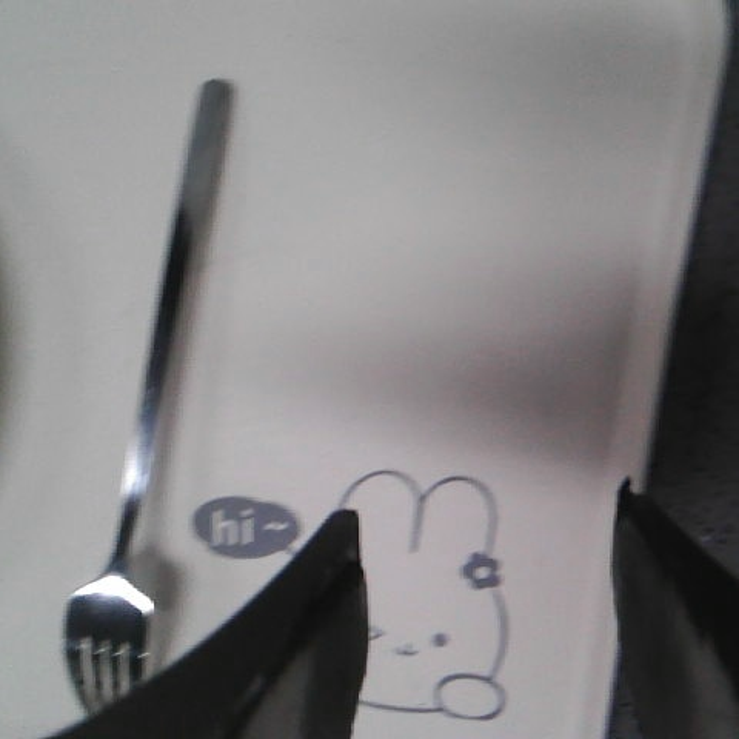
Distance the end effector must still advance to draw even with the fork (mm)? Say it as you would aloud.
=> Seventy-six millimetres.
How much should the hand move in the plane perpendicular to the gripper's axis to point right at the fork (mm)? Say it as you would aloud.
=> Left: one hundred six millimetres and down: seventy-four millimetres.
